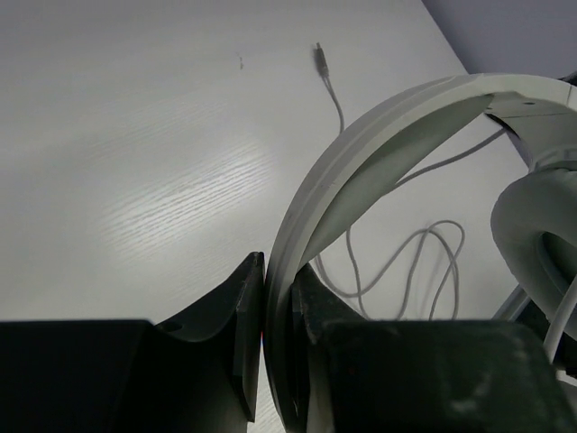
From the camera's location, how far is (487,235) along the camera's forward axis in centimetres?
58.5

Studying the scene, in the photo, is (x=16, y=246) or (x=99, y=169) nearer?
(x=16, y=246)

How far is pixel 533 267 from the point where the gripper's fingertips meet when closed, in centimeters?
12.6

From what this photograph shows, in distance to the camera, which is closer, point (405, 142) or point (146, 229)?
point (405, 142)

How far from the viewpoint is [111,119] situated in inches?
15.18

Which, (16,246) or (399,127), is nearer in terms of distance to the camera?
(399,127)

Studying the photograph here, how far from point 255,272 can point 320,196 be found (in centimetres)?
3.4

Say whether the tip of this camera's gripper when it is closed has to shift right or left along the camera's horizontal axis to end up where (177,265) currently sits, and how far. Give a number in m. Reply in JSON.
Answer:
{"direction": "left", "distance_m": 0.115}

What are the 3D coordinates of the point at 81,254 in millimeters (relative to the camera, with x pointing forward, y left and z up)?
(340, 204, -32)

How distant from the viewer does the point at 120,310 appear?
1.121 ft

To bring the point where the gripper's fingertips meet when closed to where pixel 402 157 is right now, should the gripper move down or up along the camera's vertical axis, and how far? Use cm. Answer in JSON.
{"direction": "up", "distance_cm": 3.9}

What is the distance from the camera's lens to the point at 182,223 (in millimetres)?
388

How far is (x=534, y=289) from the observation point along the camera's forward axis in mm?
175

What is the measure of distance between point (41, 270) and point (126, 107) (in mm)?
194

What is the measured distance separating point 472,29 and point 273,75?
43.2 centimetres

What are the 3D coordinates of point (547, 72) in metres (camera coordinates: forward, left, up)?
(0.604, -0.444, 0.257)

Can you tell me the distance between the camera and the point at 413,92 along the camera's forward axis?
0.122 meters

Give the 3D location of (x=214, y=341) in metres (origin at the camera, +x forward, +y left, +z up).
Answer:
(0.057, 0.013, -0.019)

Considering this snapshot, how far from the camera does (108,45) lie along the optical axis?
40.7cm

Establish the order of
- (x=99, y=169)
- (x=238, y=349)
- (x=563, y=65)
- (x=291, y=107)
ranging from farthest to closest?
1. (x=563, y=65)
2. (x=291, y=107)
3. (x=99, y=169)
4. (x=238, y=349)

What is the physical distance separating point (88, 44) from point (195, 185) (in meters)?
0.200

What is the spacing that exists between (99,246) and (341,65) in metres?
0.433

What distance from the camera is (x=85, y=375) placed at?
3.0 centimetres

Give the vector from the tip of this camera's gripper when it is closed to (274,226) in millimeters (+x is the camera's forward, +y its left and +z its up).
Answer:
(283, 14, 10)

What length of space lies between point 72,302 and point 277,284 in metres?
0.298

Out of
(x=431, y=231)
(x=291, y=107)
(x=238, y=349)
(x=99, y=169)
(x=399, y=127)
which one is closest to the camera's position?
(x=238, y=349)

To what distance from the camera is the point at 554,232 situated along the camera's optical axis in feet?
0.486
